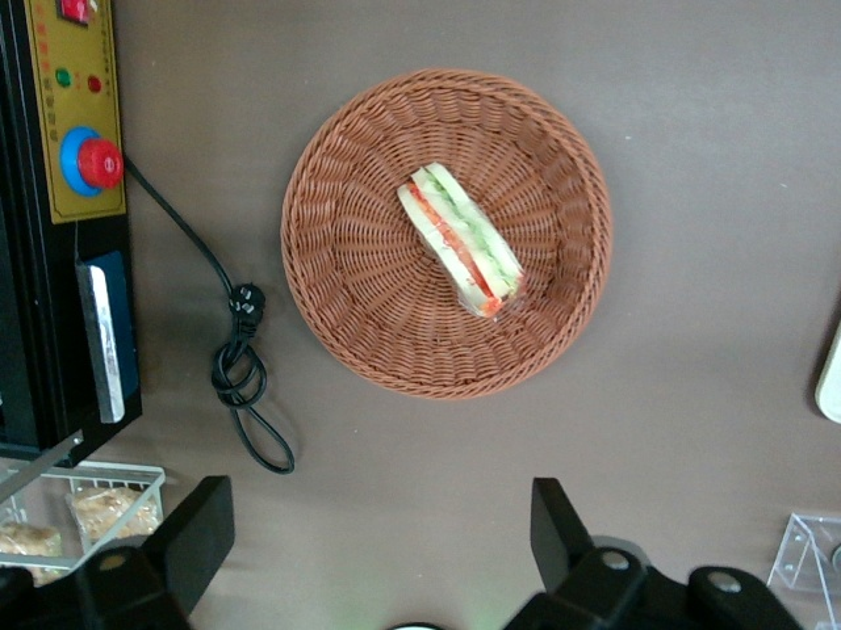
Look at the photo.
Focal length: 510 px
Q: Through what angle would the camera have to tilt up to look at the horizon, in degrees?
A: 72
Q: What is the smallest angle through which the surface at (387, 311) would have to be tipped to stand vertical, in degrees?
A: 87
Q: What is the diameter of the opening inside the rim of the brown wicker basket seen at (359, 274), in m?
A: 0.274
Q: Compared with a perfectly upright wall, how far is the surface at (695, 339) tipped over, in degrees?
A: 90
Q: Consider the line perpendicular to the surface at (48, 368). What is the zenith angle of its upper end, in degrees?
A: 35
